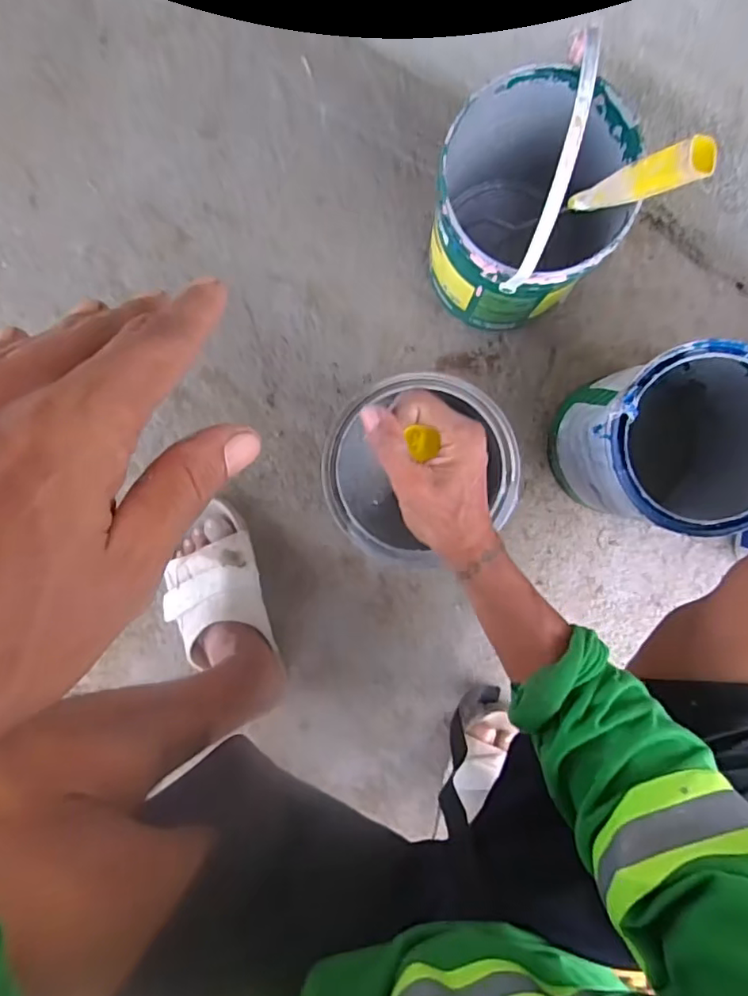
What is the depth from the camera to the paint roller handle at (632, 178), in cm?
45.1
